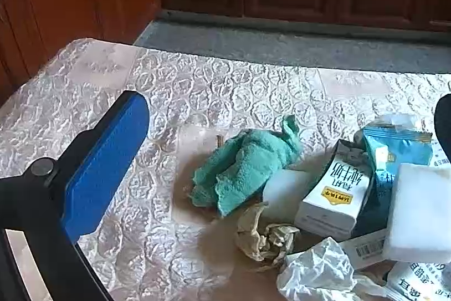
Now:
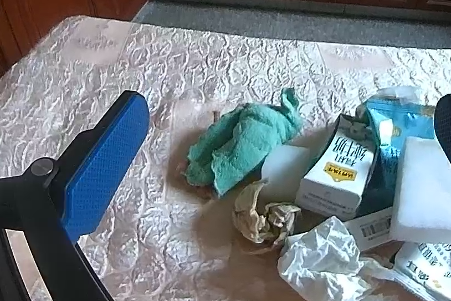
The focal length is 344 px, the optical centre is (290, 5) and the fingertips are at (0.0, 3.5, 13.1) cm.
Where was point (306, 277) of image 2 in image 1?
[303, 293]
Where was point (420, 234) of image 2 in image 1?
[412, 254]
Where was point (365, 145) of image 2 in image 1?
[362, 170]
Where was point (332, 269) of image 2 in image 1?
[327, 286]
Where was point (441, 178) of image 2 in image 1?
[433, 202]
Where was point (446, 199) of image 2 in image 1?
[437, 222]
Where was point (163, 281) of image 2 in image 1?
[168, 295]
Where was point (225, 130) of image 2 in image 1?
[229, 155]
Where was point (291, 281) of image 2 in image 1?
[289, 297]
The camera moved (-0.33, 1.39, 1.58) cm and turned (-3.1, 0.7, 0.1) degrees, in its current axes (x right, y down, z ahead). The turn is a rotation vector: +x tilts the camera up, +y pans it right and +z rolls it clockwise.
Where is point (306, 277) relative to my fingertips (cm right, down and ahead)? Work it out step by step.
In image 1: (303, 293)
Lens distortion: too large to triangulate
Depth ≈ 17.4 cm
Right of the camera ≈ 1.0 cm
Down from the camera ≈ 17.9 cm
From the fingertips = (right, down, depth) − fingertips = (1.0, 17.9, 17.4) − (0.0, 3.5, 13.1) = (1.0, 14.4, 4.3) cm
Is that point where the fingertips would close? no
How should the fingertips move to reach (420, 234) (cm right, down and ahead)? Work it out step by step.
In image 1: (412, 254)
Lens distortion: too large to triangulate
Depth ≈ 19.0 cm
Right of the camera ≈ 9.1 cm
Down from the camera ≈ 16.2 cm
From the fingertips = (right, down, depth) − fingertips = (9.1, 16.2, 19.0) − (0.0, 3.5, 13.1) = (9.1, 12.7, 5.9) cm
Is that point where the fingertips would close? no
